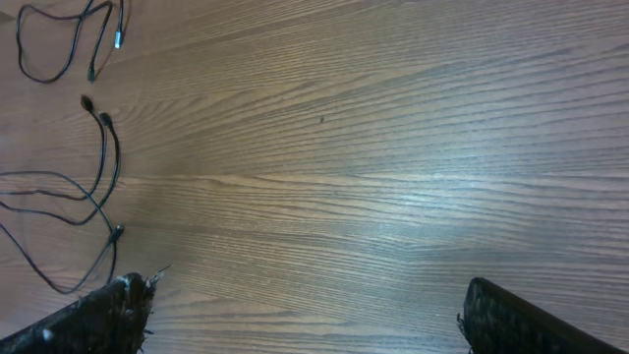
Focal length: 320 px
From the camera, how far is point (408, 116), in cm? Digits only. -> 35.2
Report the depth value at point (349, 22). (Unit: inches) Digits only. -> 15.6
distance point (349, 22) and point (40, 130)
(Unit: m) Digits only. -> 0.662
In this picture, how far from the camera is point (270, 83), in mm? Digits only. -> 432
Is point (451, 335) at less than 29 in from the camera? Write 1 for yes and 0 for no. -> 1
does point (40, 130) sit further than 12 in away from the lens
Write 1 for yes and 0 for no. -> 1
